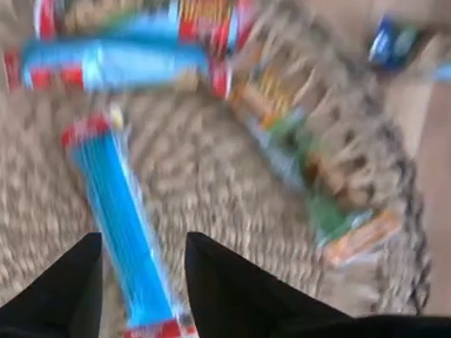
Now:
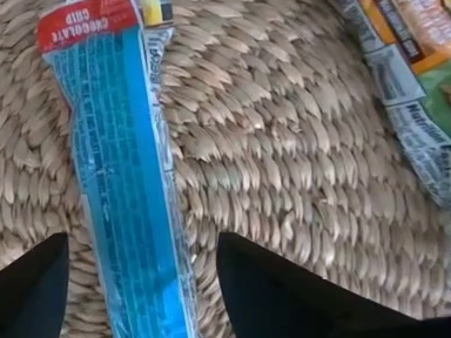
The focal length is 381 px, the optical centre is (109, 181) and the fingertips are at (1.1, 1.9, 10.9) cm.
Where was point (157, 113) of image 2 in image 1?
[130, 173]
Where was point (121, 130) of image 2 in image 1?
[112, 187]
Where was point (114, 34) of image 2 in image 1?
[99, 135]
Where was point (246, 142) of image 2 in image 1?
[185, 179]
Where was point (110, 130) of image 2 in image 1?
[106, 187]
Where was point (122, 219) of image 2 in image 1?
[120, 235]
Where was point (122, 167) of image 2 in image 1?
[115, 207]
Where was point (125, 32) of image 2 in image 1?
[105, 134]
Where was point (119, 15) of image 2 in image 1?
[100, 126]
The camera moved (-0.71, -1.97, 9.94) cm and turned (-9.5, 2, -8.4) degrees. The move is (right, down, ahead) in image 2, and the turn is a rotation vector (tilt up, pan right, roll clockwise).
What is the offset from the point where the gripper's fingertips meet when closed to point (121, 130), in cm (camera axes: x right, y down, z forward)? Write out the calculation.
In image 1: (112, 187)
Lens distortion: small
With the camera's turn undone = (112, 187) rotated by (9.5, -2, 8.4) degrees = (102, 123)
Parallax in x = 102 - 121 = -19 px
Pixels from centre = 102 - 109 = -7 px
Depth = (focal length * move right - pixels from centre * move ahead) / parallax = (381 * (-0.71) - (-7) * 9.94) / (-19) = (-270.51 - (-69.58)) / (-19) = -200.93 / (-19) = 10.6 cm
Right of the camera = (x - centre x) * depth / focal length = (121 - 109) * 10.6 / 381 = 0.3 cm
Down from the camera = (y - centre y) * depth / focal length = (130 - 181) * 10.6 / 381 = -1.4 cm
Offset = (right, down, depth) - fingertips = (0.3, -1.4, 10.6) - (1.1, 1.9, 10.9) = (-0.8, -3.3, -0.3) cm
Would the fingertips close on that exact spot? no
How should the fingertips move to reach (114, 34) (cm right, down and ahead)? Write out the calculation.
In image 1: (99, 135)
Lens distortion: small
With the camera's turn undone = (99, 135) rotated by (9.5, -2, 8.4) degrees = (97, 67)
Parallax in y = 67 - 34 = 33 px
Pixels from centre = 67 - 181 = -114 px
Depth = (focal length * move down - pixels from centre * move ahead) / parallax = (381 * (-1.97) - (-114) * 9.94) / 33 = (-750.57 - (-1133.16)) / 33 = 382.59 / 33 = 11.6 cm
Right of the camera = (x - centre x) * depth / focal length = (114 - 109) * 11.6 / 381 = 0.2 cm
Down from the camera = (y - centre y) * depth / focal length = (34 - 181) * 11.6 / 381 = -4.5 cm
Offset = (right, down, depth) - fingertips = (0.2, -4.5, 11.6) - (1.1, 1.9, 10.9) = (-0.9, -6.4, 0.7) cm
Would the fingertips close on that exact spot? no
